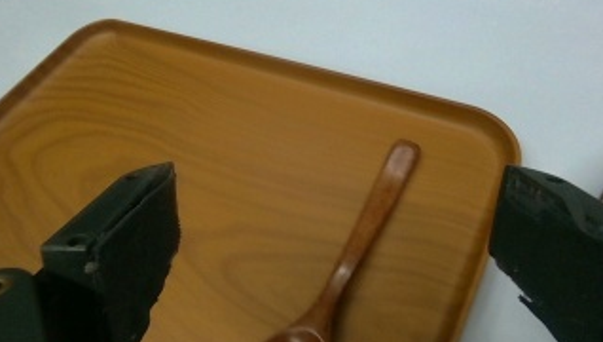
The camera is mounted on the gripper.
- Do you think the tray at 177,132 or the spoon at 347,263 is closer to the camera?
= spoon
- Quick one: depth of pixel 321,52 in cm? Digits only.
= 31.1
- which one is more distant pixel 255,251 or pixel 493,4
= pixel 493,4
- Is pixel 372,244 nearer the camera than pixel 349,152, or is it the reverse?
= pixel 372,244
- Please tell me the depth of pixel 241,297 as seen from the camera. I need it in cm. Digits only.
= 21.4
- Pixel 357,299 — depth in cm? Digits only.
= 20.2
